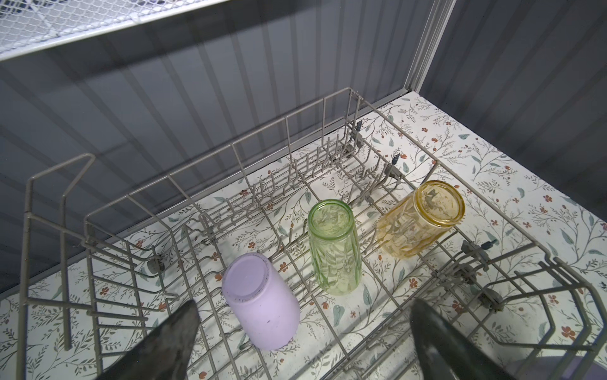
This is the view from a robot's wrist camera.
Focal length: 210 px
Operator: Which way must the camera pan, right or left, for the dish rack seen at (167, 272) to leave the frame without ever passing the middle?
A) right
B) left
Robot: A
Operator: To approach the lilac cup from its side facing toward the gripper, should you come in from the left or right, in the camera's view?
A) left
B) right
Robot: B
